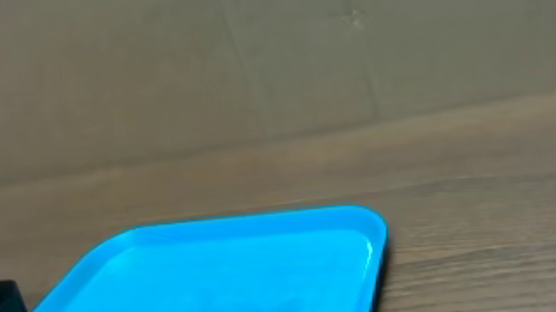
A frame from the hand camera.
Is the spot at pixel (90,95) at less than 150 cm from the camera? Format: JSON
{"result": true}
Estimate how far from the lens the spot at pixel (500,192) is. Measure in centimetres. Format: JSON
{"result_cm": 43.6}
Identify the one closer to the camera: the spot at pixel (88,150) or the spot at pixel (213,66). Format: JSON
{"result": "spot at pixel (213,66)"}
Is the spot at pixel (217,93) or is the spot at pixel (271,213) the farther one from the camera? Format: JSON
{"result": "spot at pixel (217,93)"}
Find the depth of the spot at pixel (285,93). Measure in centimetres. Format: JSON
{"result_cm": 67.1}
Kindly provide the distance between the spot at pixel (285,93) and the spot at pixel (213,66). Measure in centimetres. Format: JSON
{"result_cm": 9.6}
